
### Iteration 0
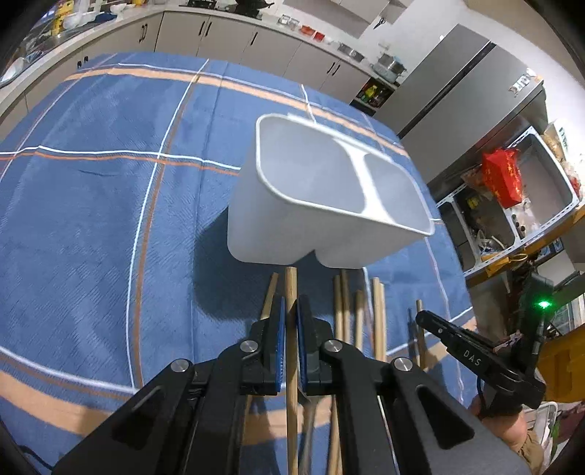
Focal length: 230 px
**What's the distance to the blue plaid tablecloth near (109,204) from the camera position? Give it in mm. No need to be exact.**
137 millimeters


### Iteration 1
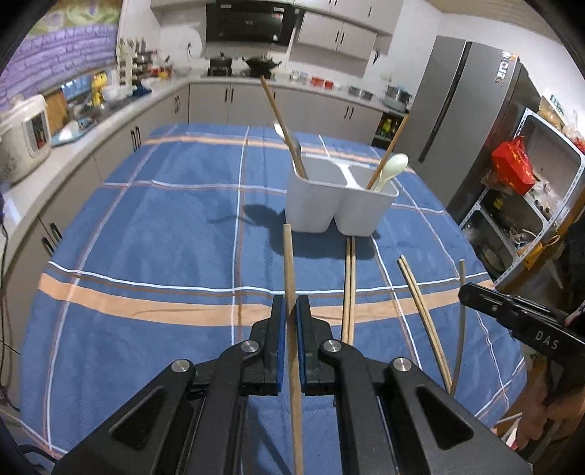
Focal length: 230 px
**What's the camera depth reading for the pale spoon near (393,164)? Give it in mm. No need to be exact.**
310 millimeters

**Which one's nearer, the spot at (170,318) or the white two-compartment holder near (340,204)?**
the spot at (170,318)


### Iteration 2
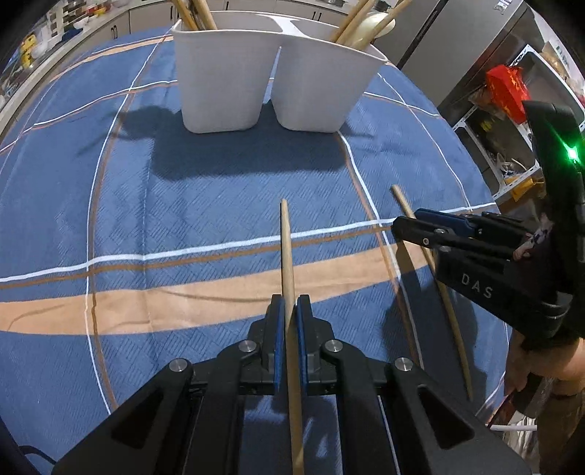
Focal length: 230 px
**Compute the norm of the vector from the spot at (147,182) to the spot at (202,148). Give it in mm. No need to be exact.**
50 millimeters


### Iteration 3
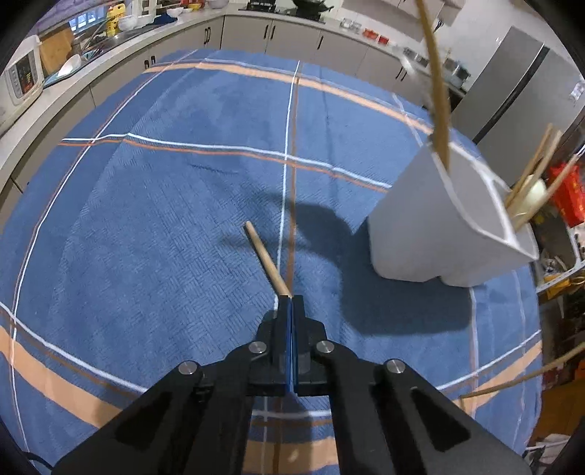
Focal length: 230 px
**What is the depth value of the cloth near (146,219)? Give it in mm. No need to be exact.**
141 millimeters

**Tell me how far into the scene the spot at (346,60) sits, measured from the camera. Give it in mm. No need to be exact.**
1385 millimeters

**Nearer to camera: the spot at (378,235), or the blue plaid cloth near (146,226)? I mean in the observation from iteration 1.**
the blue plaid cloth near (146,226)

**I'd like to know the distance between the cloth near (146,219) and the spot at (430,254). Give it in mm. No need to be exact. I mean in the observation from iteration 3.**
199 millimeters


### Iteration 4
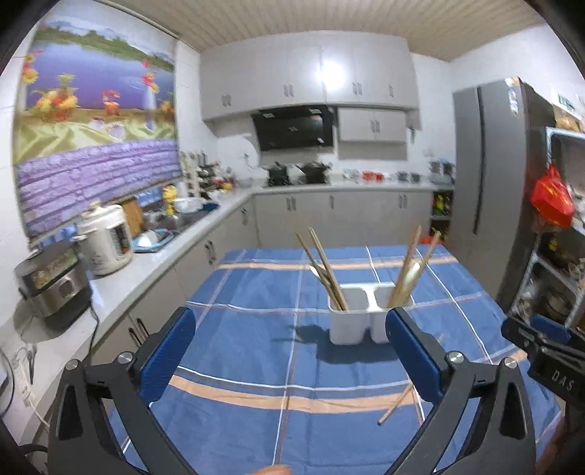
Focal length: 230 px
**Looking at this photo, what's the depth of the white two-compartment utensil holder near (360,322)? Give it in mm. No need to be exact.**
355 millimeters

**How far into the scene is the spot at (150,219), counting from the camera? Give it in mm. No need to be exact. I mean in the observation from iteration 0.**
152 millimeters

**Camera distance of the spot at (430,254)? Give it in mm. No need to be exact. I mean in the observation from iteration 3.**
125 millimeters

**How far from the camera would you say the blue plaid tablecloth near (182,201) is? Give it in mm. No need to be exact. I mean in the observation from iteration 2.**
135 millimeters

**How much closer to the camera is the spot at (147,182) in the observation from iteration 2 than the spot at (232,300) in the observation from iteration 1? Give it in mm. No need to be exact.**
105 millimeters

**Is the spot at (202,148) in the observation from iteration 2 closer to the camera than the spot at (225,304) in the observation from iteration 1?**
yes

